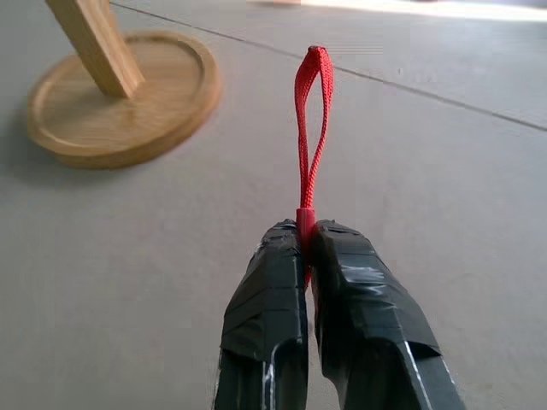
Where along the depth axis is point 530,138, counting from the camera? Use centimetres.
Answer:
roughly 19.2 centimetres
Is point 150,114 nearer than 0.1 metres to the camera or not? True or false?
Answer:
false
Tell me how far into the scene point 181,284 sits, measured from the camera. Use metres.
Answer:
roughly 0.160 metres
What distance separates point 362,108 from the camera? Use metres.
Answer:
roughly 0.220 metres
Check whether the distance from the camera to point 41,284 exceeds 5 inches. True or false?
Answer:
true
